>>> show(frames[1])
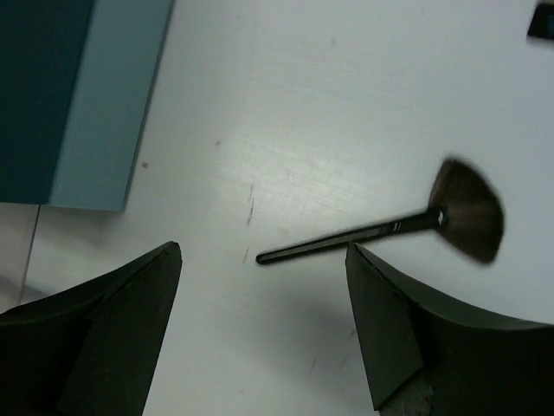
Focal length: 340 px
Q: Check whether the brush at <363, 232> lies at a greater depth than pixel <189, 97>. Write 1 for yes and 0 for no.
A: 0
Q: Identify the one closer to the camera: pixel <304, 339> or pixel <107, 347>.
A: pixel <107, 347>
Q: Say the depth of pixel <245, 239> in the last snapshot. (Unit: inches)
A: 11.4 inches
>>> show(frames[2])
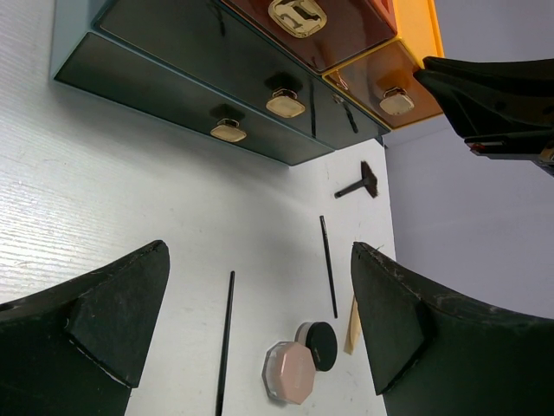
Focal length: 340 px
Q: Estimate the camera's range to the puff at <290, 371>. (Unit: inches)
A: 15.1 inches
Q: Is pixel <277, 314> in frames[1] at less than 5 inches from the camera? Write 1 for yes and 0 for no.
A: 0
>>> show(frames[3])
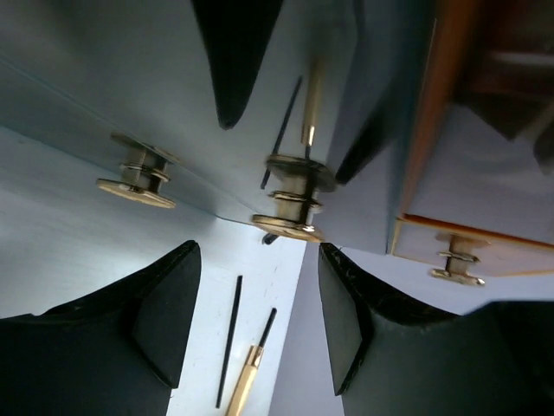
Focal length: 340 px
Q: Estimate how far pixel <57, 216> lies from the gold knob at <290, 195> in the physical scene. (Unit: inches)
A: 5.0 inches
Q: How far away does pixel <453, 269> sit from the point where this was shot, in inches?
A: 7.5 inches
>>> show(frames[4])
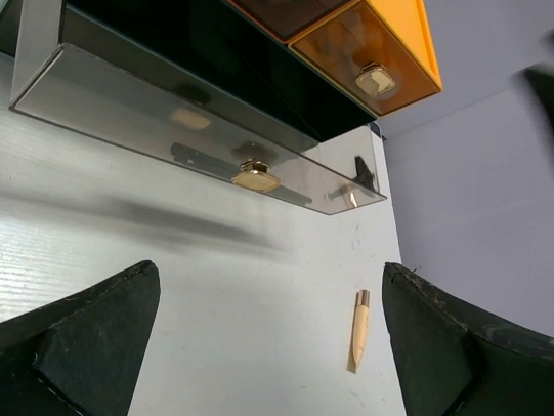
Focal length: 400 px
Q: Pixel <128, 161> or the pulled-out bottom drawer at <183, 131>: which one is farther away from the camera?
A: pixel <128, 161>
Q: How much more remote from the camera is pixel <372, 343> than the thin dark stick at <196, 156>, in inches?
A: 12.6 inches
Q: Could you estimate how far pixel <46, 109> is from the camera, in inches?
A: 9.0 inches
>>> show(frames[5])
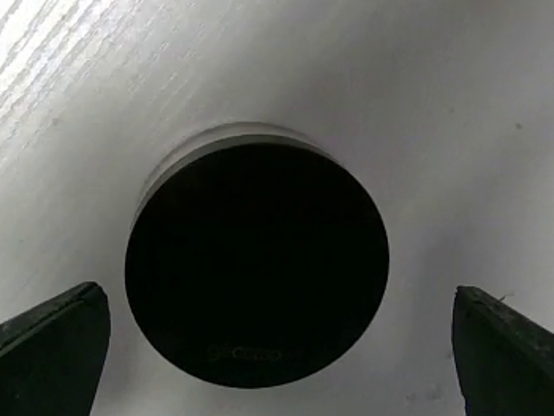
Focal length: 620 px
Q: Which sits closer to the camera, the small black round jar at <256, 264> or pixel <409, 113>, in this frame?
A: the small black round jar at <256, 264>
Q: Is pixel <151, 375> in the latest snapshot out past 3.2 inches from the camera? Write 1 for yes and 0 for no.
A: 1
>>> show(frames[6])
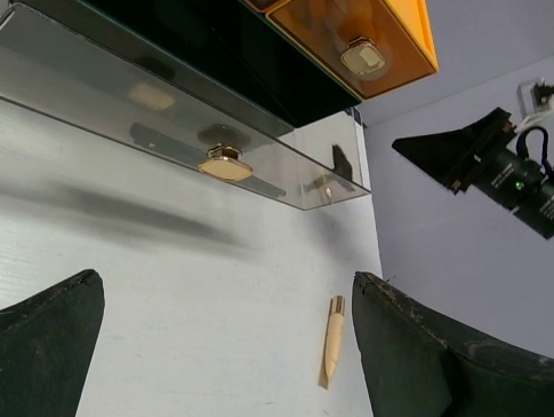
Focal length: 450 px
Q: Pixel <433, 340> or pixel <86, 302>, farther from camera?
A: pixel <86, 302>
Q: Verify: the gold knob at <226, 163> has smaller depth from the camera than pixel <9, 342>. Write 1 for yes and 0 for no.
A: 0
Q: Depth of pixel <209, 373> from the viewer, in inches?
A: 16.1 inches
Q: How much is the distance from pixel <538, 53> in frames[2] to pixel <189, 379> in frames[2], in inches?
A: 31.0 inches
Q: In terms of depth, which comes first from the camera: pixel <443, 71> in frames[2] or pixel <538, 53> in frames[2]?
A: pixel <443, 71> in frames[2]
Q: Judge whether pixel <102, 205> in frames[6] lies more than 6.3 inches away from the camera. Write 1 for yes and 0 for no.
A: 1
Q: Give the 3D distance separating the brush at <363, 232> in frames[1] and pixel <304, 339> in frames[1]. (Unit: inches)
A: 3.9 inches
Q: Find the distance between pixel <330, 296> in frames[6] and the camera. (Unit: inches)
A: 24.9 inches
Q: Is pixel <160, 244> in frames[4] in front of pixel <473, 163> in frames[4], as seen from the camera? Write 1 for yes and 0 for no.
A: 1
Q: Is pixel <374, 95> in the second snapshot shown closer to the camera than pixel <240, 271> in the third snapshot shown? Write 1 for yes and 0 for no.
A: 1
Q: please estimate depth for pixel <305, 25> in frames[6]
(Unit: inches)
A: 13.2 inches
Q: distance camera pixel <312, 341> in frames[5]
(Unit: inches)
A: 6.0 inches
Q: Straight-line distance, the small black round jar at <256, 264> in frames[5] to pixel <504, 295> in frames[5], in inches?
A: 3.5 inches
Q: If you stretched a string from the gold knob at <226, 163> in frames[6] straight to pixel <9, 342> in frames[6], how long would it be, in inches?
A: 8.8 inches
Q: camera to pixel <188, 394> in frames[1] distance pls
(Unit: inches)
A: 11.5 inches
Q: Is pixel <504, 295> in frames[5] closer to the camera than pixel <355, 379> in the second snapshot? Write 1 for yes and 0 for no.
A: 1
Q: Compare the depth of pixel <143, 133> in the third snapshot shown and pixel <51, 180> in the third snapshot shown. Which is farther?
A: pixel <51, 180> in the third snapshot shown
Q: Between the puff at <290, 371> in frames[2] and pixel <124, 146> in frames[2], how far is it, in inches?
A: 11.8 inches
